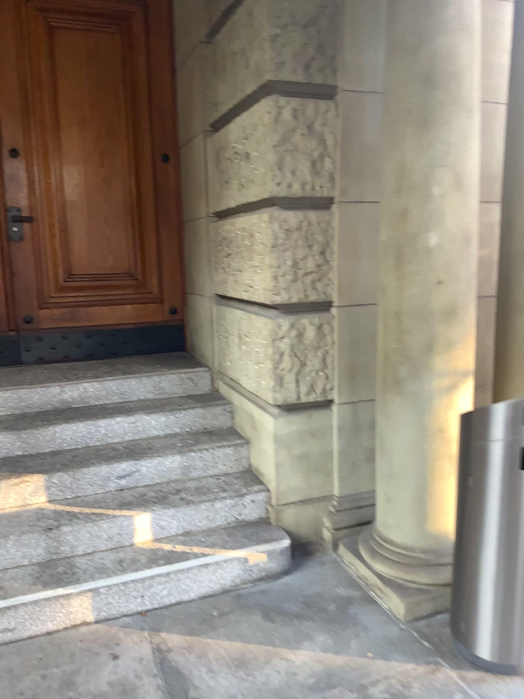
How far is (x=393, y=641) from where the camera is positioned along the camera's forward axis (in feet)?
7.48

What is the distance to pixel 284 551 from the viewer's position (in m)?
2.81

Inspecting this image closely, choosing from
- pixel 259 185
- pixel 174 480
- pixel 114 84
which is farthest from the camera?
pixel 114 84

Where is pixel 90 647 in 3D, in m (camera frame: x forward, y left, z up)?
(2.29, 0.68, -1.21)

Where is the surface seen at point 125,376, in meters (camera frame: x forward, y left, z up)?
(3.73, 0.87, -0.23)

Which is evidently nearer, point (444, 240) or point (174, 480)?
point (444, 240)

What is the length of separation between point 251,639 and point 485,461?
3.85 ft

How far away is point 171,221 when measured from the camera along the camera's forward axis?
4.26 meters

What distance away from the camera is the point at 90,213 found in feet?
13.2

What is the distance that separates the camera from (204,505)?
9.72 feet

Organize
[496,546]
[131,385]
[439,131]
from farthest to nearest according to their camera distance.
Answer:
[131,385], [439,131], [496,546]

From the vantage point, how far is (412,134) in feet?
7.58

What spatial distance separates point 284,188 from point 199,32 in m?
1.46

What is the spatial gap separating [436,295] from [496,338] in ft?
3.48

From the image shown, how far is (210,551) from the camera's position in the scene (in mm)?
2729

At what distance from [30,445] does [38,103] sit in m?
2.25

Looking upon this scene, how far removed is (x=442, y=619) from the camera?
2367 mm

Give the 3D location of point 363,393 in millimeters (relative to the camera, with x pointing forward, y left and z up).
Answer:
(3033, -534, -269)

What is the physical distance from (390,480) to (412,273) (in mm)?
914

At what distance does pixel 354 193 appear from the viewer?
288cm

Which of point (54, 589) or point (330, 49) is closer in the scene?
point (54, 589)

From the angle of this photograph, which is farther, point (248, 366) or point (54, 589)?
point (248, 366)

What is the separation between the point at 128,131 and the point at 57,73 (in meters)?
0.56
